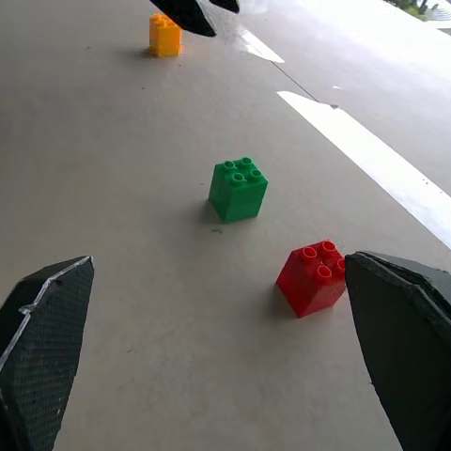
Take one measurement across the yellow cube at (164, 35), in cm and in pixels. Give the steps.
Real size ≈ 3.8 cm
Endpoints: (149, 35), (180, 35)
Size in the image = 180 - 149 = 31 px
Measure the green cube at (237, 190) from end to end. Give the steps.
Real size ≈ 4.6 cm
Endpoints: (231, 161), (244, 218)
Size in the image = √((244 - 231)² + (218 - 161)²) = 58 px
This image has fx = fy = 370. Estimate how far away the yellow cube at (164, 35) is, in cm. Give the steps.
Distance = focal length × real size / size in the image = 370 × 3.8 / 31 = 45.4 cm
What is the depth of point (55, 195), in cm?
28.9
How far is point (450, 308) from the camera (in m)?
0.066
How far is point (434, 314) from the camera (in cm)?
6.6
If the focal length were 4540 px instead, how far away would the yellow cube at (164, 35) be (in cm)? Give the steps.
Distance = focal length × real size / size in the image = 4540 × 3.8 / 31 = 556.5 cm
